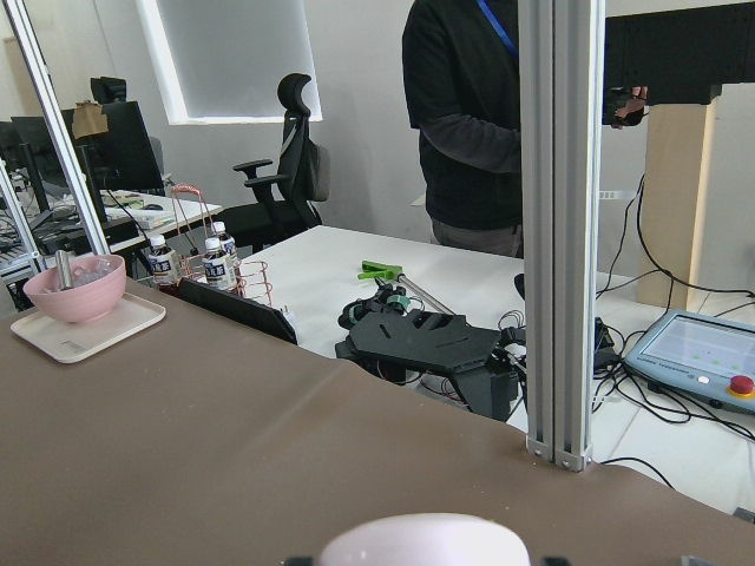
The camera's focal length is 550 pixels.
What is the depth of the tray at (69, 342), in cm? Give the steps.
True span ≈ 26.4 cm
Opposite edges: (29, 342), (164, 314)
Apparent span = √((164 − 29)² + (342 − 314)²) = 138 px
Distance from the camera = focal length × true span / apparent span = 550 × 26.4 / 138 = 105.2 cm
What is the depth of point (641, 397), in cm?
85.9
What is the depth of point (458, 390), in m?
0.792
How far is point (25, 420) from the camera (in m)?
0.851
